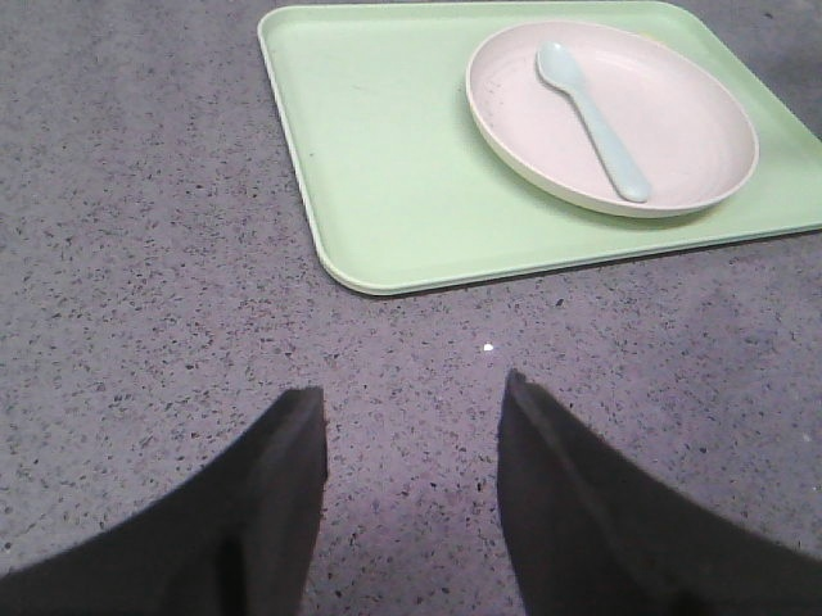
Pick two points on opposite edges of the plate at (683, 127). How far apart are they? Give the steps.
True span ≈ 19.3 cm
Edges: (466, 79), (757, 162)
Apparent span = sqrt((757 - 466)^2 + (162 - 79)^2) = 303 px
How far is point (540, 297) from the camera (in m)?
0.348
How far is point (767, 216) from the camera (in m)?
0.413
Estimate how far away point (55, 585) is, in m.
0.061
